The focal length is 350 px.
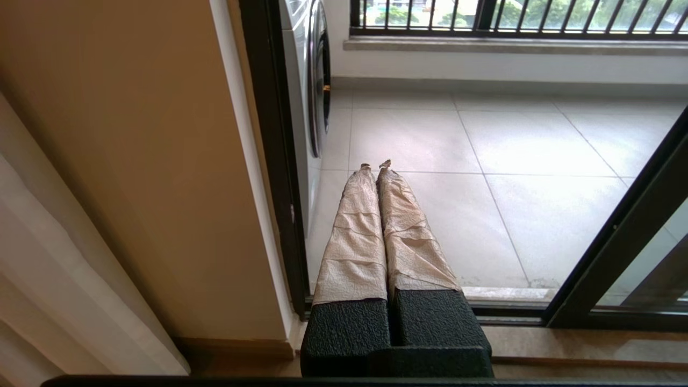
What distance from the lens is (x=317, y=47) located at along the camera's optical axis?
1028mm

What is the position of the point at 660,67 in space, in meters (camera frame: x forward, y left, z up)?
(1.981, -1.814, 0.749)

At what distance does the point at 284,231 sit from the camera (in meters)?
0.724

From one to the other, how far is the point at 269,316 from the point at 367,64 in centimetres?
175.2

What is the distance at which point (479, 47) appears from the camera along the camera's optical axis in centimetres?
197.8

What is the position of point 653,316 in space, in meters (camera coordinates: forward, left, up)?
(0.935, -0.840, -0.321)

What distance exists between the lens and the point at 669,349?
35.93 inches

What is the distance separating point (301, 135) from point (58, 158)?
1.804ft

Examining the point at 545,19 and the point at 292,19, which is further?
the point at 545,19

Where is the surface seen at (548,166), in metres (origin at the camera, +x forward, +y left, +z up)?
(1.585, -0.932, 0.143)

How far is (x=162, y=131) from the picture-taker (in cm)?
46.6

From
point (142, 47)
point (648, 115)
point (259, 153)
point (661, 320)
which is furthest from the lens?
point (648, 115)

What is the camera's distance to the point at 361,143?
1.750 m

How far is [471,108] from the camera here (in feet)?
6.425

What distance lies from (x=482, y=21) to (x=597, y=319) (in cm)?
171.4

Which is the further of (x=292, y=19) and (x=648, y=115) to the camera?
(x=648, y=115)

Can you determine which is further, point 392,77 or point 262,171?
point 392,77

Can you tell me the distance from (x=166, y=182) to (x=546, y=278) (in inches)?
45.63

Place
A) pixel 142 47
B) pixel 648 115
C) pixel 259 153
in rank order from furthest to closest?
pixel 648 115 → pixel 259 153 → pixel 142 47

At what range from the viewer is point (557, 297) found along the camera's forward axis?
0.922 meters

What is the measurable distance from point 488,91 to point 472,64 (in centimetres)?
19.7

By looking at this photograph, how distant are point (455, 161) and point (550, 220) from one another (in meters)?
0.472

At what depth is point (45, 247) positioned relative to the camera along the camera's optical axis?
0.450 m
